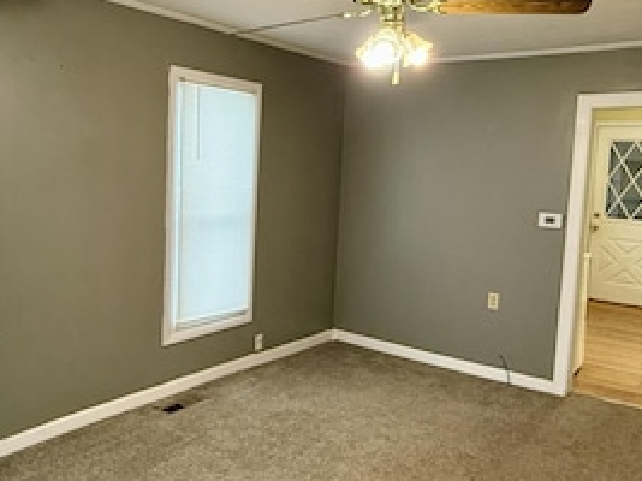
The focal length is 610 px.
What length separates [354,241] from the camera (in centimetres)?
508

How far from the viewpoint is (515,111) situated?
4320 millimetres

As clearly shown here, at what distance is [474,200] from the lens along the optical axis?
14.9ft

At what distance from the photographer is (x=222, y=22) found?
12.0 ft

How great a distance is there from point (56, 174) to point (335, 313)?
110 inches

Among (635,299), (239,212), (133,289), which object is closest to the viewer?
(133,289)

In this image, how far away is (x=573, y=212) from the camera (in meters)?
4.16

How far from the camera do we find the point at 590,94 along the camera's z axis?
13.3 ft

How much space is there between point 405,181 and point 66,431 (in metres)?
2.93

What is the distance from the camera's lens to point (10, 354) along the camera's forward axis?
2988 millimetres

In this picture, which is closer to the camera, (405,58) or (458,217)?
(405,58)

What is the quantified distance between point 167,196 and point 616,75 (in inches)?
115

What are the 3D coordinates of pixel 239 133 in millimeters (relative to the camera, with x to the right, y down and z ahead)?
(-559, -732, 4078)

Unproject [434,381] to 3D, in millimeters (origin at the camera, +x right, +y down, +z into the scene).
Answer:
(785, 977, 4445)

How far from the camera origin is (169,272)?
3.74 metres

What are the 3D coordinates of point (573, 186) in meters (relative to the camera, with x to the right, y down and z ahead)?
(1.66, -0.37, 4.14)

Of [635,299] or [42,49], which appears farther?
[635,299]

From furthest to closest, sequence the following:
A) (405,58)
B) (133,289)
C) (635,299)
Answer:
(635,299) → (133,289) → (405,58)

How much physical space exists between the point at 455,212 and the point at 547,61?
3.99ft

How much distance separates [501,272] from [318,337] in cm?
157

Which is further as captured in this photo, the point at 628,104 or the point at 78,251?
the point at 628,104

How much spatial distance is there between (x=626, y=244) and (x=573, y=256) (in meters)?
3.25

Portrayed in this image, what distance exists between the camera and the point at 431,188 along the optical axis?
4690mm
